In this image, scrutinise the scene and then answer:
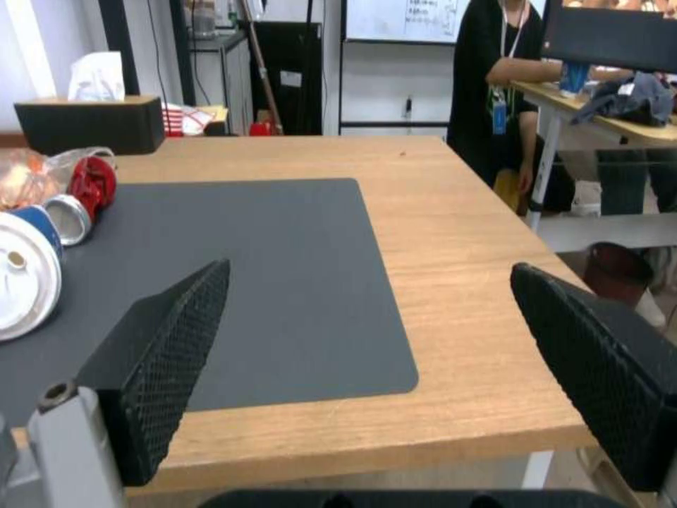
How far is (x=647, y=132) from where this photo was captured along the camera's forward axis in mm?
918

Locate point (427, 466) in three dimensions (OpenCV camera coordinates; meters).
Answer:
(0.061, 0.111, 0.239)

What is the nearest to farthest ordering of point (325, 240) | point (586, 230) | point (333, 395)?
point (333, 395) → point (325, 240) → point (586, 230)

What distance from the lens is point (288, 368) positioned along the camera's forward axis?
0.944 ft

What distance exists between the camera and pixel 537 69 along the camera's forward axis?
1.358m

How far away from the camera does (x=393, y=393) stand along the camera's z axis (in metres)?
0.270

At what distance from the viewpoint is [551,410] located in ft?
0.852

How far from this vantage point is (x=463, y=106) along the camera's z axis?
1.687 m

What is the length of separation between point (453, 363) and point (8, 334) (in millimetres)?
395

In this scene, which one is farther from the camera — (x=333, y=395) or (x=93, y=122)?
(x=93, y=122)

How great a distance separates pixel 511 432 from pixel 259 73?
266.4 centimetres

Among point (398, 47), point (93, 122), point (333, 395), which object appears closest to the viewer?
point (333, 395)

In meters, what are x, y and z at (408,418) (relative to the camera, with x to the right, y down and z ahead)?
(0.051, 0.091, 0.254)

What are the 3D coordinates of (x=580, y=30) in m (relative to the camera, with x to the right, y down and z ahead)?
(0.761, -0.538, 1.068)

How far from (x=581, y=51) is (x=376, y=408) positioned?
1.250 metres

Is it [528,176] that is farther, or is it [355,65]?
[355,65]

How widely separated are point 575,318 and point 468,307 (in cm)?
27.1

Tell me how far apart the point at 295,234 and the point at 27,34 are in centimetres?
64.7

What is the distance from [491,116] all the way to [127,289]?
67.25 inches

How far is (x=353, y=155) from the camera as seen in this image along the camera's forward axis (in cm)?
69.7

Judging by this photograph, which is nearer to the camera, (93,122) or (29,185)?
(29,185)

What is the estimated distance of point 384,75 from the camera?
273.4 cm

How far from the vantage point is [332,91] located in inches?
105.28
